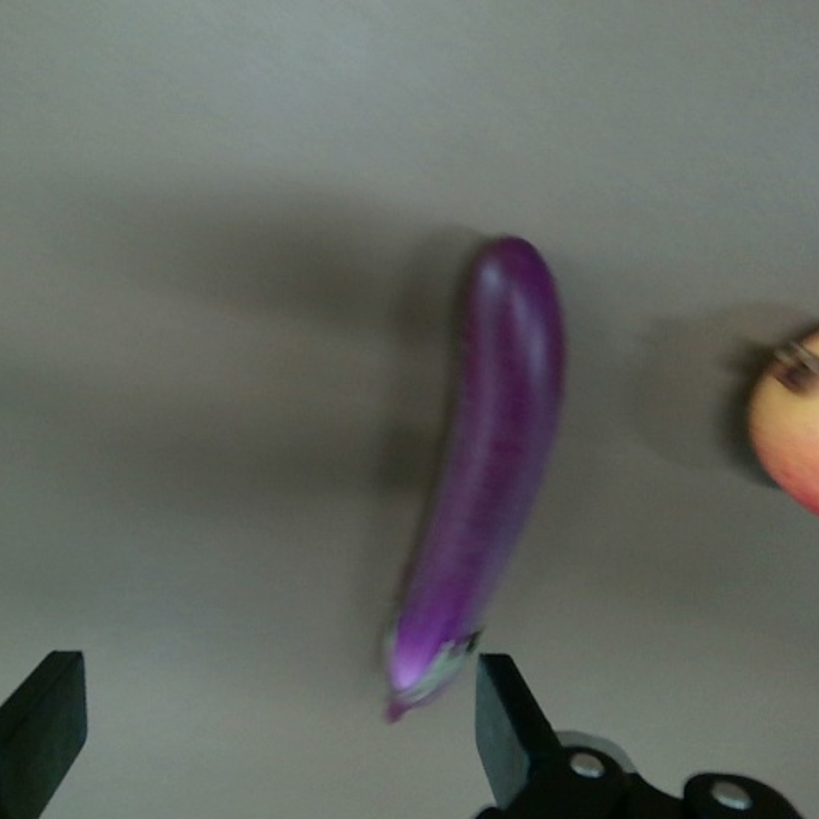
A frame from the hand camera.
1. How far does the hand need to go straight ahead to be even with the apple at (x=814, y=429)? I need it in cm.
about 9.2 centimeters
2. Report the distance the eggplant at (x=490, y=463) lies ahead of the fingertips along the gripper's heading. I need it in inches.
about 4.2 inches
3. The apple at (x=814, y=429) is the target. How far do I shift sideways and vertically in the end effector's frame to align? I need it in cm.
19.8 centimeters to the right / 5.0 centimeters up
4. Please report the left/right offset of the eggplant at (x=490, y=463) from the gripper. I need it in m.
0.077 meters to the right
